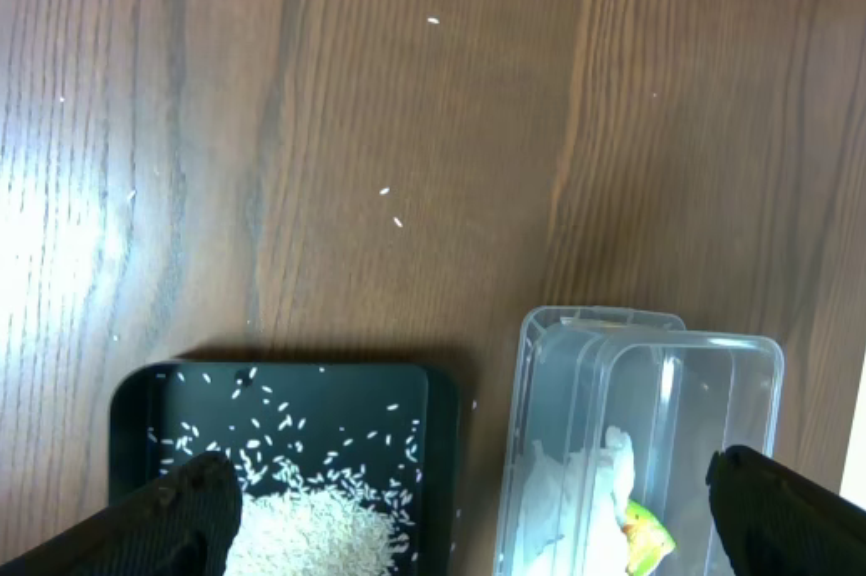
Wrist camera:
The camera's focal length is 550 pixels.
What's the range from the camera to the black tray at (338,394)?
Options: 35cm | 58cm
Answer: 35cm
Operator question: is the black tray to the gripper's left in this view?
Options: No | Yes
Answer: Yes
